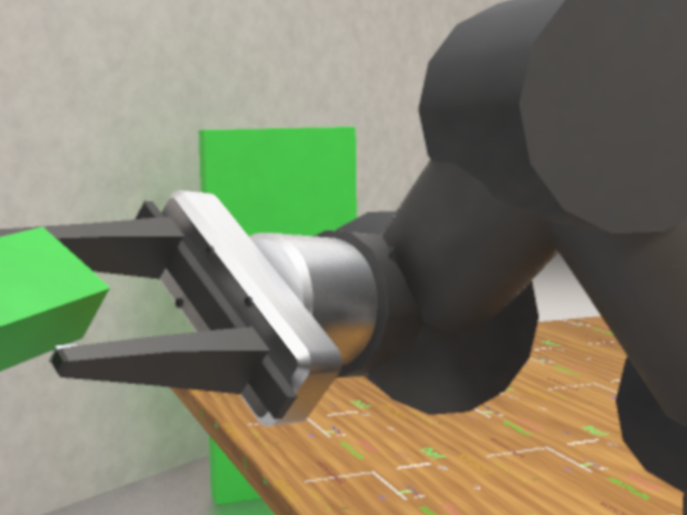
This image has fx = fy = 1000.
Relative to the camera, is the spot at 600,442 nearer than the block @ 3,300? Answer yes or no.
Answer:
no
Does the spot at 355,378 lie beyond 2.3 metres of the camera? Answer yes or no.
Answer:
no
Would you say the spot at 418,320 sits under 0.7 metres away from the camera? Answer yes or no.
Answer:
yes
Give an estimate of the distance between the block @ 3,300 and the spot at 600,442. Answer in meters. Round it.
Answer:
0.81 metres
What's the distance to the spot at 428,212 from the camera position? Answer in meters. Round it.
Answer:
0.46 metres
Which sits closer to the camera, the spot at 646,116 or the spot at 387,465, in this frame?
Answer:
the spot at 646,116
